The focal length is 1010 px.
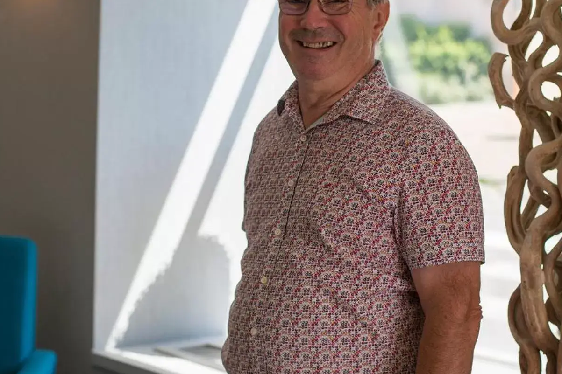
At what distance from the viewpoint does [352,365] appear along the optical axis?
169 centimetres

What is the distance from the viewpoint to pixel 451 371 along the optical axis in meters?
1.63

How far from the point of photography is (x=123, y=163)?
135 inches

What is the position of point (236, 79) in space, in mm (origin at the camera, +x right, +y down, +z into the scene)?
(-164, -393, 3711)

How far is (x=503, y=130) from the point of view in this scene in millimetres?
3191

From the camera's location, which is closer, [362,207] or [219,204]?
[362,207]

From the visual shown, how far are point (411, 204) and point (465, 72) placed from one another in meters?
1.75

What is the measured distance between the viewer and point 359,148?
1722mm

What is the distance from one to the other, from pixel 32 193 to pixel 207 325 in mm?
792

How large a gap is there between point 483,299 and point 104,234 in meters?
1.27

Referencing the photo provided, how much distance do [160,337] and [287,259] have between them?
197 centimetres

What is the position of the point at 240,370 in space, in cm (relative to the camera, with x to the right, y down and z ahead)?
(-7, 33, 180)

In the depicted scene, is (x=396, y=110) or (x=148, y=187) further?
(x=148, y=187)

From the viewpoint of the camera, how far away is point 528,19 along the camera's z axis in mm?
1891

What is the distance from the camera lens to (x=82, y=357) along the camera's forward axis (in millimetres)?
3497

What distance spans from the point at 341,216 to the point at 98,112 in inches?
71.2

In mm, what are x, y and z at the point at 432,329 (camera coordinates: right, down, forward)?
(243, 229, 1628)

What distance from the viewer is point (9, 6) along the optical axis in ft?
12.1

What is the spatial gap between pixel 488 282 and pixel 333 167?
1.66 m

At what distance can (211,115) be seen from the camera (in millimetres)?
3663

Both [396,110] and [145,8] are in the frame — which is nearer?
[396,110]
